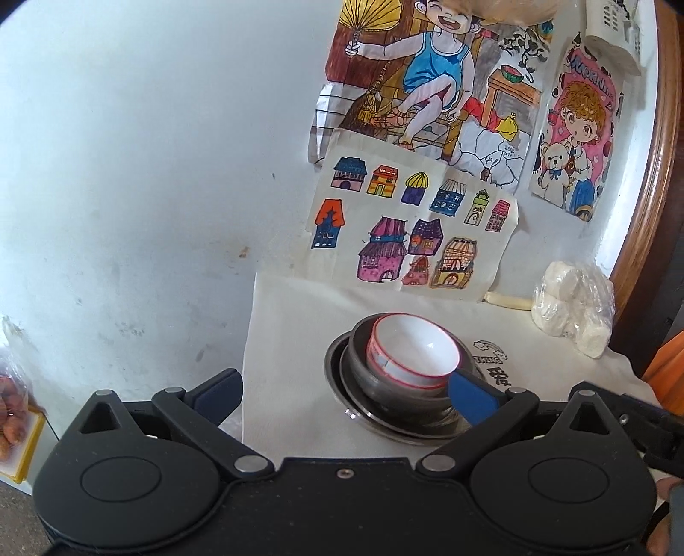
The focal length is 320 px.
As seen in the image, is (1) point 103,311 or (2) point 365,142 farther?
(1) point 103,311

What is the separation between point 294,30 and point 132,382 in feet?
2.262

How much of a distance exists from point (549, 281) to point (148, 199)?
70.9 centimetres

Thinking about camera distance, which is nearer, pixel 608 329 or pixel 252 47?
pixel 252 47

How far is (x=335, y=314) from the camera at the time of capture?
17.08 inches

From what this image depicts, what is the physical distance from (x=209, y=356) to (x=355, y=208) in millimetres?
368

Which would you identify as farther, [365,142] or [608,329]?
[608,329]

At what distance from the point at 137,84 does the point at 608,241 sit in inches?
39.99

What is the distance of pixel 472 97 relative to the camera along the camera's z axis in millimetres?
407

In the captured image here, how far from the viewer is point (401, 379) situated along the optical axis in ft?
0.848

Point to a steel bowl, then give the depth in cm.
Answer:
(358, 364), 27.0 cm

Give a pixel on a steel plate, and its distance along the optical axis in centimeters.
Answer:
(384, 424), 24.4 centimeters

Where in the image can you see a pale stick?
[508,300]

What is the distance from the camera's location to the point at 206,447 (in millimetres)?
63

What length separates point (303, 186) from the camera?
17.10 inches

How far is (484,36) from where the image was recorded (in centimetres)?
35.1

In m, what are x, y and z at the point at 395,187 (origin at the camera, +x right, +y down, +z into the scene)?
(0.075, -0.163, 0.460)

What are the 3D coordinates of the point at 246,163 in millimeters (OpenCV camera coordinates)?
(-137, -182, 401)

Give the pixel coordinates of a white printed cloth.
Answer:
(290,342)

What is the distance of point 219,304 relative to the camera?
49.8 cm

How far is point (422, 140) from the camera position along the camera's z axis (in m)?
0.430
